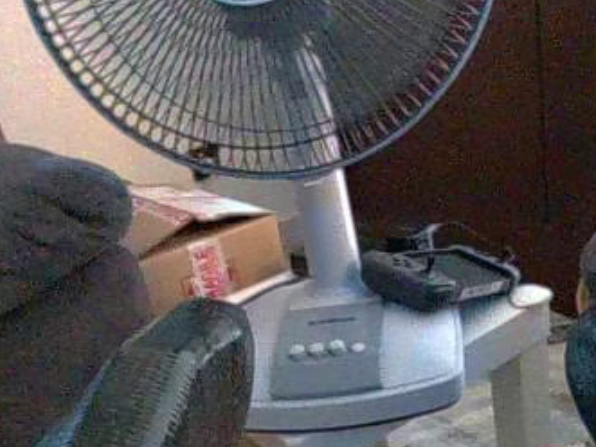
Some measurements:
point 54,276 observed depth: 778 millimeters
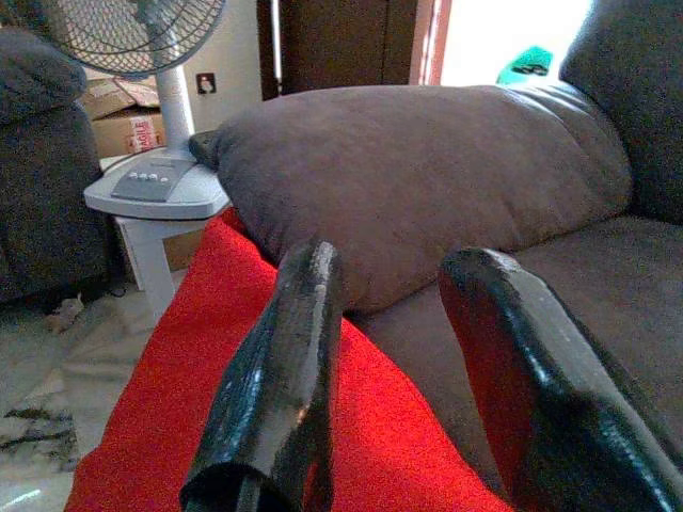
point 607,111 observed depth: 637 millimeters
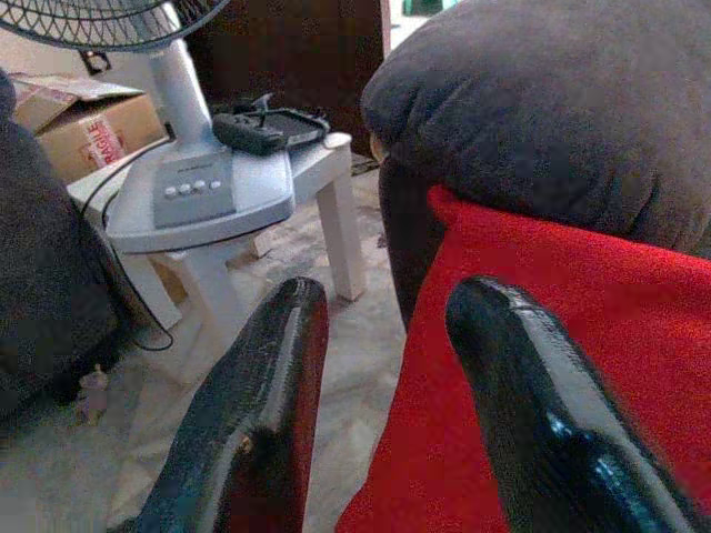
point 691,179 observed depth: 300 millimeters
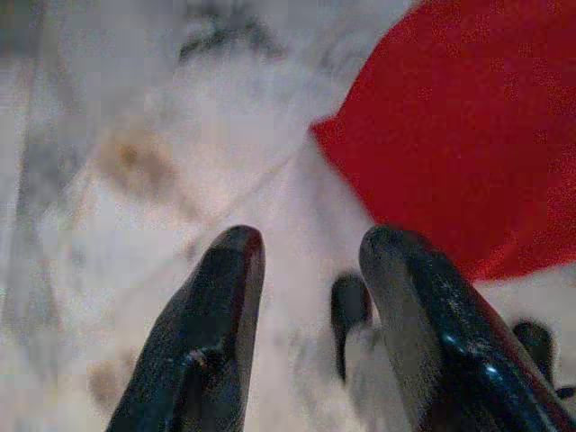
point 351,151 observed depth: 553 millimeters
